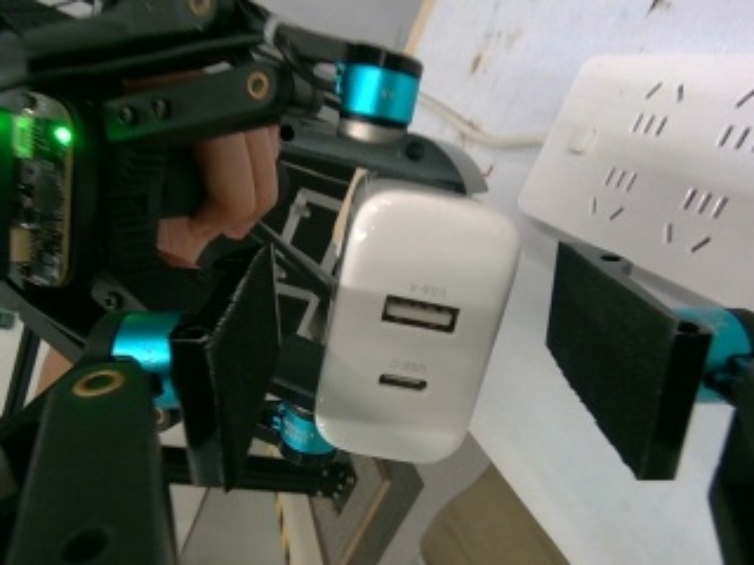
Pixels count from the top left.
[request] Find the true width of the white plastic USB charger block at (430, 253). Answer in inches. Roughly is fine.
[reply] 1 inch
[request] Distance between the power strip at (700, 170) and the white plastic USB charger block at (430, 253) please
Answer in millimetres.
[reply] 165 millimetres
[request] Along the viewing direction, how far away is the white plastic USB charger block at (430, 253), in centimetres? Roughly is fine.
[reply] 8 centimetres
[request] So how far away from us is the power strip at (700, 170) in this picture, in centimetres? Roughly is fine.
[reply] 19 centimetres
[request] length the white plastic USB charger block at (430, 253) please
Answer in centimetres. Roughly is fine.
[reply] 5 centimetres
